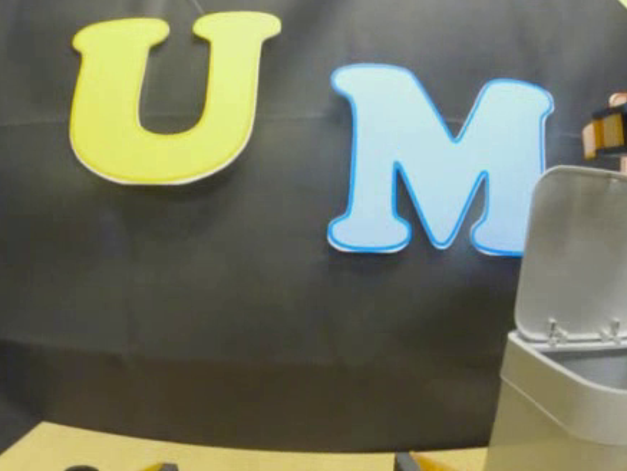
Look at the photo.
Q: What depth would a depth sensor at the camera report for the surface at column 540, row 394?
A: around 14.4 inches
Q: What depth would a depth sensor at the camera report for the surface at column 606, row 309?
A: around 18.2 inches
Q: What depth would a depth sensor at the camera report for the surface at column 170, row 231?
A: around 26.4 inches
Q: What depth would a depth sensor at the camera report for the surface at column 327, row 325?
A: around 27.4 inches
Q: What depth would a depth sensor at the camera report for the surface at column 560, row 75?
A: around 28.7 inches
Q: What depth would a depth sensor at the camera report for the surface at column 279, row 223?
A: around 27.0 inches
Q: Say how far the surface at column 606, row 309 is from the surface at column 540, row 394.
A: around 7.2 inches
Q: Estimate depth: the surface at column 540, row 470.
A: around 13.0 inches
